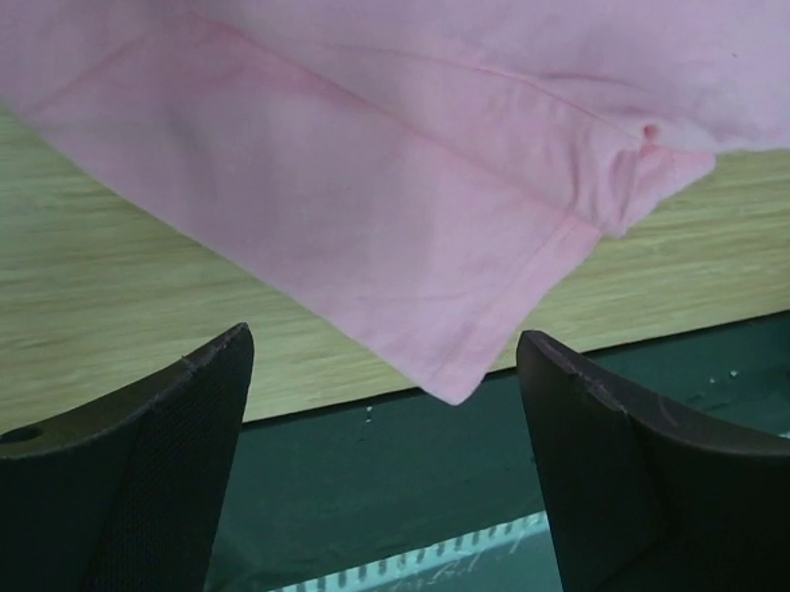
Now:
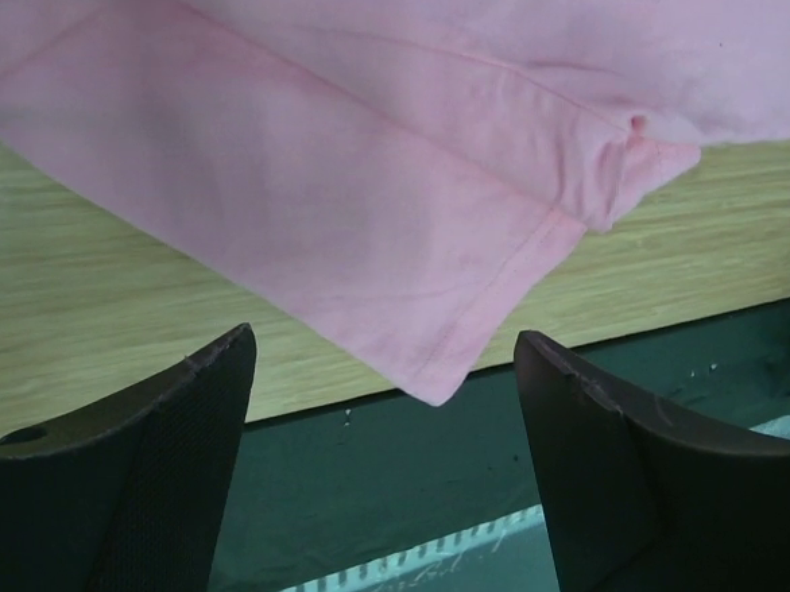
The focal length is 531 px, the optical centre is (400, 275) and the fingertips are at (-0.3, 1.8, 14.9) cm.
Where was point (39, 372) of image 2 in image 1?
[85, 363]
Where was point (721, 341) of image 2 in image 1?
[742, 348]
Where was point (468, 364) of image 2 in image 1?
[486, 364]
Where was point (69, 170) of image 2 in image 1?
[116, 176]
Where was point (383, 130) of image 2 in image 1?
[407, 139]
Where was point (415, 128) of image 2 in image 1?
[436, 137]
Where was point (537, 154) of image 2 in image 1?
[552, 162]
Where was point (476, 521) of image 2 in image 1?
[494, 521]
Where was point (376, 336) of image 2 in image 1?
[397, 336]
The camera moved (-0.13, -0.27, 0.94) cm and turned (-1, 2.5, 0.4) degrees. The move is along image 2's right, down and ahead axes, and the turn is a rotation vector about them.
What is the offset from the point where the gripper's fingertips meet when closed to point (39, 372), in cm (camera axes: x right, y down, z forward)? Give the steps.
In image 1: (85, 363)
Lens distortion: small
With the camera's turn undone = (85, 363) rotated by (1, -2.5, -0.4) degrees = (54, 358)
Parallax in x = 54 - 39 = 15 px
Pixels from centre = 54 - 400 = -346 px
Depth = (focal length × move right - pixels from centre × move ahead) / parallax = (531 × (-0.13) - (-346) × 0.94) / 15 = (-69.03 - (-325.24)) / 15 = 256.21 / 15 = 17.1 cm
Right of the camera ≈ -11.8 cm
Down from the camera ≈ 3.2 cm
From the fingertips = (right, down, depth) - fingertips = (-11.8, 3.2, 17.1) - (-0.3, 1.8, 14.9) = (-11.5, 1.4, 2.2) cm
Between the fingers? no
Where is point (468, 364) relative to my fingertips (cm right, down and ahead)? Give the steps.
In image 1: (486, 364)
Lens distortion: small, but the point shifts too little to triangulate reliably
Depth ≈ 23.5 cm
Right of the camera = (x - centre x) × depth / focal length = (468 - 400) × 23.5 / 531 = 3.0 cm
Down from the camera = (y - centre y) × depth / focal length = (364 - 275) × 23.5 / 531 = 3.9 cm
From the fingertips = (right, down, depth) - fingertips = (3.0, 3.9, 23.5) - (-0.3, 1.8, 14.9) = (3.3, 2.1, 8.6) cm
Between the fingers? no
